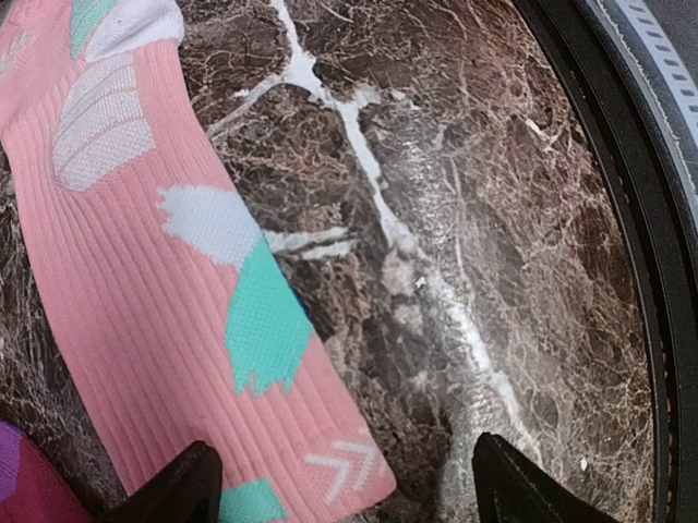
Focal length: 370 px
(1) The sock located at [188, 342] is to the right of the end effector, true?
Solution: No
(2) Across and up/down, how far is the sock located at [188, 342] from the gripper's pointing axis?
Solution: Left by 4.9 cm, up by 2.1 cm
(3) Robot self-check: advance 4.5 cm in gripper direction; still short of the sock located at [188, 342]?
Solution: No
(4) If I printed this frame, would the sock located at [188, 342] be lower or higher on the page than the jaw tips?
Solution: Higher
